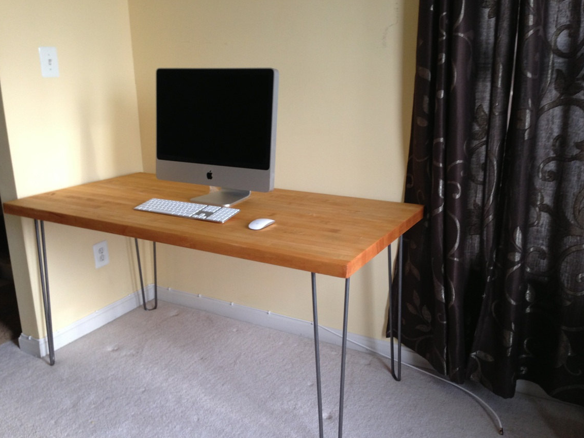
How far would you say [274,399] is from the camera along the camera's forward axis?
6.21 ft

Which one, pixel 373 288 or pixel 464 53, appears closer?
pixel 464 53

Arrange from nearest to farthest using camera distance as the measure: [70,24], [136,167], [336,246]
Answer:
[336,246]
[70,24]
[136,167]

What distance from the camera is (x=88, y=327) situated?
2.37 meters

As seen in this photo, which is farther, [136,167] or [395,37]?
[136,167]

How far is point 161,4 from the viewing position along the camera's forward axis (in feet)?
7.48

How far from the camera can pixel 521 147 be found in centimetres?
158

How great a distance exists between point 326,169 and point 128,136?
1.03 metres

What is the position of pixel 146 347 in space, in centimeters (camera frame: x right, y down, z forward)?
(-64, 57, 224)

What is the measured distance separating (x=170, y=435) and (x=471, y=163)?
4.50ft

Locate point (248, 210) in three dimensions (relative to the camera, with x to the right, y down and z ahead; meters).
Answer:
(-0.15, -0.03, 1.81)

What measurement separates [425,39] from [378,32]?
23 cm

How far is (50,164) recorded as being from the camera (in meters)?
2.11

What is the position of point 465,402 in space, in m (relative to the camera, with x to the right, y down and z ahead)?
(0.64, 0.68, 1.87)

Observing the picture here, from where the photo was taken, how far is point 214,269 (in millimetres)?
2498

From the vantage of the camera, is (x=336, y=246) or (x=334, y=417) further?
(x=334, y=417)

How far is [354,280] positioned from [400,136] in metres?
0.64

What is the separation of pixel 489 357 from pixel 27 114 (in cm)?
197

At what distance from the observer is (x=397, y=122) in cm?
190

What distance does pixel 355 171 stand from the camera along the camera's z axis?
203 cm

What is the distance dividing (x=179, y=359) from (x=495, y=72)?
163cm

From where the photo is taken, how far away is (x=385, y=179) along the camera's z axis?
1977 mm

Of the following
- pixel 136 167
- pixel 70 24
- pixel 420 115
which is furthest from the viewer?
pixel 136 167
